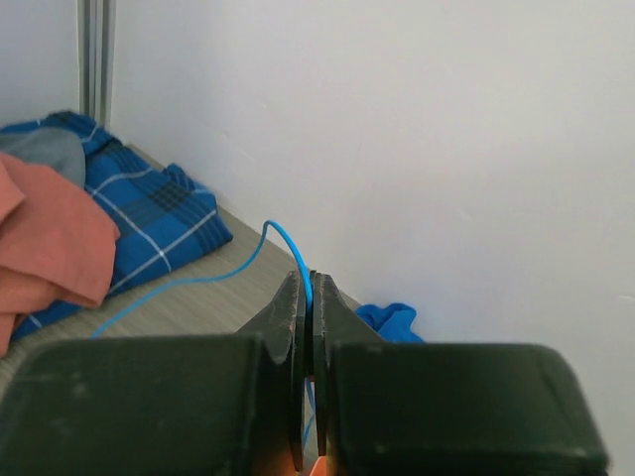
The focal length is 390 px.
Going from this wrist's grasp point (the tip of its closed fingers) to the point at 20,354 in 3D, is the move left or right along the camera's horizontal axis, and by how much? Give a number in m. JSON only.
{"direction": "left", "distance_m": 0.024}

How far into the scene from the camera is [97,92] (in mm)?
539

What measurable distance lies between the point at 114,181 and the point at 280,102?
0.691ft

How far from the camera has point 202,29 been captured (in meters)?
0.44

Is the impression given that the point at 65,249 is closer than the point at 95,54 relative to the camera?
Yes

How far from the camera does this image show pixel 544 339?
43.4cm

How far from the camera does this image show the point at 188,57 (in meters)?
0.47

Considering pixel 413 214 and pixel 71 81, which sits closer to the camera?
pixel 413 214

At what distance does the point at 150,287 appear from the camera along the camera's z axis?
1.392 ft

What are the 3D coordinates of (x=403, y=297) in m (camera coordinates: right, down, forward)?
(0.107, 0.075, 0.494)

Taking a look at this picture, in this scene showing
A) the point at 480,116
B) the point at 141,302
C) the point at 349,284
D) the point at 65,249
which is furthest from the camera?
the point at 349,284

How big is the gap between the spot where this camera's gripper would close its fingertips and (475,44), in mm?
296

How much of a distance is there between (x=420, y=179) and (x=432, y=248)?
0.08m

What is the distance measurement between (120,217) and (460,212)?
364 millimetres

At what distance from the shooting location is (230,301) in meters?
0.45

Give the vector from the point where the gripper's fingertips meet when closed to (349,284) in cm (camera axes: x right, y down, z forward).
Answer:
(4.4, 4.5, 37.4)

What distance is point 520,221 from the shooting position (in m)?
0.39

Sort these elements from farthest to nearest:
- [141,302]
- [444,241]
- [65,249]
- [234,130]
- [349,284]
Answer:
[349,284] > [234,130] > [444,241] > [141,302] > [65,249]

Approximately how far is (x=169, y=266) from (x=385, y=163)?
26.5 centimetres

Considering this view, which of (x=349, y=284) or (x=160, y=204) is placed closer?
(x=160, y=204)

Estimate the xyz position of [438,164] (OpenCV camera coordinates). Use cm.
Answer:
(12.2, -7.5, 39.7)

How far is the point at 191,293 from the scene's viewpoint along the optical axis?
1.443 feet

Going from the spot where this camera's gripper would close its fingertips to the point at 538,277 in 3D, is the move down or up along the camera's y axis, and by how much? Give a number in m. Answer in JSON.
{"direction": "down", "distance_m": 0.024}

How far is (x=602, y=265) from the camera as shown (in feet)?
1.22

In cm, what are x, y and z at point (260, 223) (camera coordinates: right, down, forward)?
(-8.2, -1.9, 54.3)

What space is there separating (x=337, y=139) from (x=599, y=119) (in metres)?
0.24

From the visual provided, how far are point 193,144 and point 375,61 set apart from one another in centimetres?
27.6
